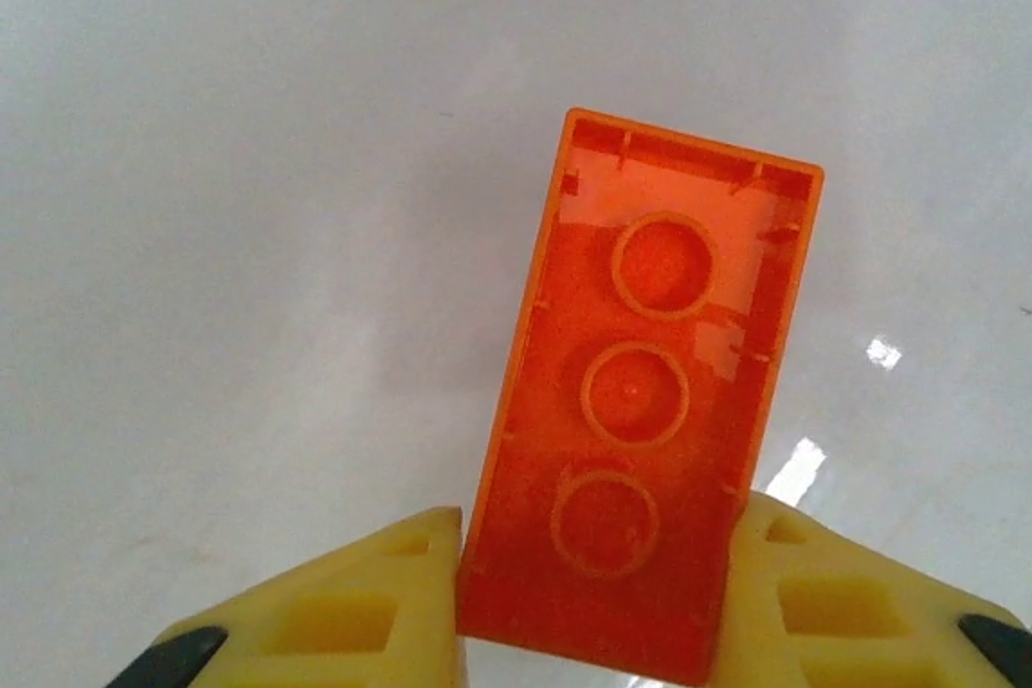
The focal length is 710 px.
- Check whether the width of the orange-red lego is under 7 cm. True or false?
- True.
- How much length does the orange-red lego have? (Unit: cm)
- 6.2 cm.
